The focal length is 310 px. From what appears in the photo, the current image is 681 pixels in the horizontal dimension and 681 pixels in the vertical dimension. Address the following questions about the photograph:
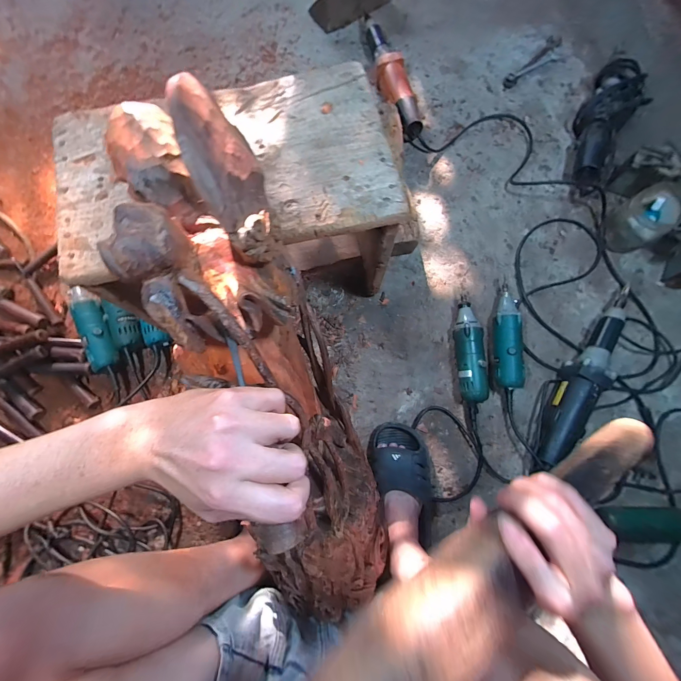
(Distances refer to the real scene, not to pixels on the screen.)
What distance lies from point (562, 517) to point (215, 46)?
1.188 meters

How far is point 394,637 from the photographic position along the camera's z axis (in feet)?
0.588

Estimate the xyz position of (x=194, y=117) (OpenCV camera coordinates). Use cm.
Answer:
(-9.9, -15.1, 21.3)

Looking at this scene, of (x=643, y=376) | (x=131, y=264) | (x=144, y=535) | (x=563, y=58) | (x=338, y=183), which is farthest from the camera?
(x=563, y=58)

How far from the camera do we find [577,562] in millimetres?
215

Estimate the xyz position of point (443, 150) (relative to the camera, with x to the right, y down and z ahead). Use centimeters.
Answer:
(24.4, -45.0, 74.6)

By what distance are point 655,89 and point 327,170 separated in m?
0.892

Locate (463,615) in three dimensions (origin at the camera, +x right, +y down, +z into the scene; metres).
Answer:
(0.074, 0.165, 0.189)

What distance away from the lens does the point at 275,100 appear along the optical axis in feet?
1.382

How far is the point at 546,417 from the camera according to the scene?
23.79 inches

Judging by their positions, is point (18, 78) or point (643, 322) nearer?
point (643, 322)

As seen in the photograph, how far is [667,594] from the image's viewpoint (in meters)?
0.595

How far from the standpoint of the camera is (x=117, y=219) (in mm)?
213

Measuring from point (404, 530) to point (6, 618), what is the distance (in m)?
0.439

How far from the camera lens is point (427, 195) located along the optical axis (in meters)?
0.723

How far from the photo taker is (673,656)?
1.914 feet

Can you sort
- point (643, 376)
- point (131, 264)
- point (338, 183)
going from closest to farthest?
point (131, 264) → point (338, 183) → point (643, 376)

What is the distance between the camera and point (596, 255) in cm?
67.7

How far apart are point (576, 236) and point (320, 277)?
571mm

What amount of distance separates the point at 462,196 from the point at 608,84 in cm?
37.5

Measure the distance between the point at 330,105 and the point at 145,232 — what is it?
0.335m

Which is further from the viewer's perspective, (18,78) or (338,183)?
(18,78)

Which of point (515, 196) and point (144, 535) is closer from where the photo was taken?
point (144, 535)
